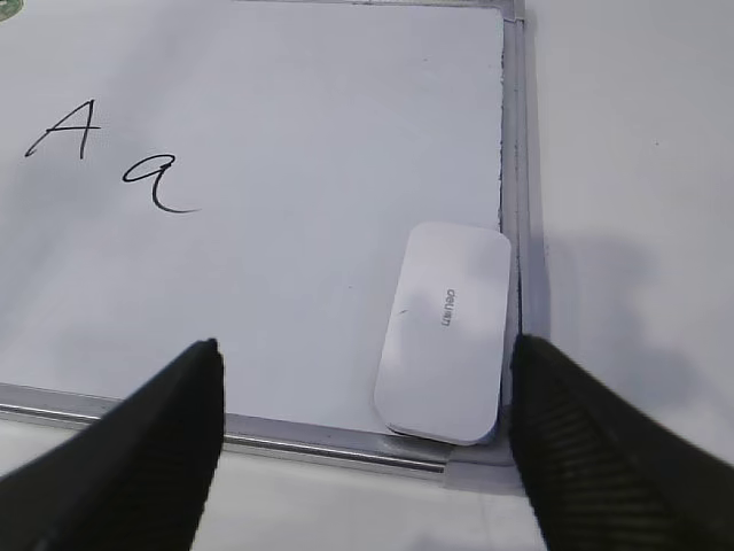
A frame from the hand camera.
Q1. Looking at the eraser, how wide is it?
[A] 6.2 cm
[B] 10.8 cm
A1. A

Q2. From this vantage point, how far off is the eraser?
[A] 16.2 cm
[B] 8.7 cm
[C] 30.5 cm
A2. C

